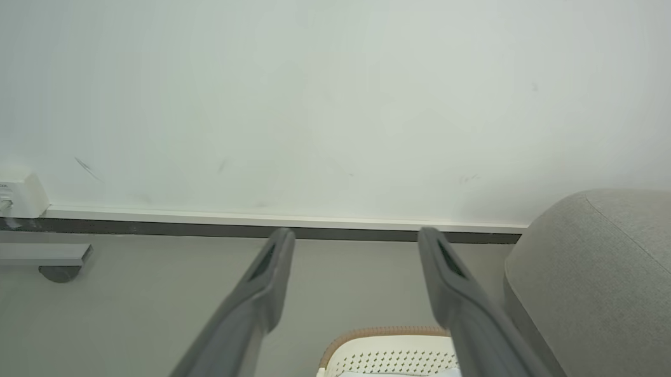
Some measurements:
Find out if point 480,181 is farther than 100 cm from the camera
no

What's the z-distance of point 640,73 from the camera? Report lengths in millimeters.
The camera is 638 mm from point 640,73.

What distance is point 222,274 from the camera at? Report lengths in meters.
It's roughly 0.686 m from the lens.

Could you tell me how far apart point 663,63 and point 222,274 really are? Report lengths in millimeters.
About 1072 mm.

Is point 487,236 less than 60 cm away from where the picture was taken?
no

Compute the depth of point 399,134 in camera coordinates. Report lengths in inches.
Around 26.7 in.

